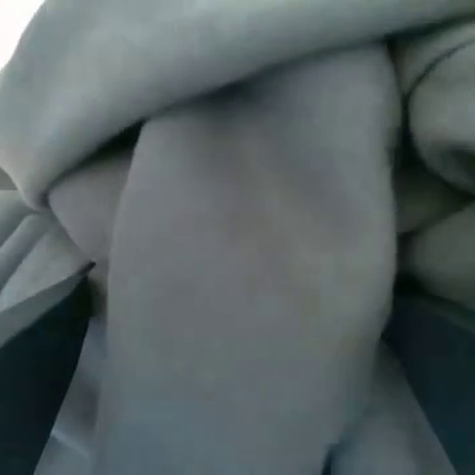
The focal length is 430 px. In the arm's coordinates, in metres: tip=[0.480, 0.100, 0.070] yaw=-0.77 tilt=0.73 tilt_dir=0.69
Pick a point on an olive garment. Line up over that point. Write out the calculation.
Olive garment: at (260, 276)
Going straight down, the gripper lands at: (234, 309)
Gap right in the picture ≈ -0.001 m
Gap up in the picture ≈ 0.001 m
Picture right, in the arm's axes = (cos(yaw), sin(yaw)) = (cos(-0.77), sin(-0.77)) = (0.718, -0.696)
Picture up, in the arm's axes = (-sin(yaw), cos(yaw)) = (0.696, 0.718)
Move = gap right * picture right + gap up * picture up = -0.001 * (0.718, -0.696) + 0.001 * (0.696, 0.718) = (0.000, 0.001) m
Goal = tip + move = (0.480, 0.100) + (0.000, 0.001) = (0.480, 0.101) m
Length of the move = sqrt(0.000^2 + 0.001^2) = 0.001 m
Lined up before moving (within 0.02 m)? 0.001 < 0.02, so yes
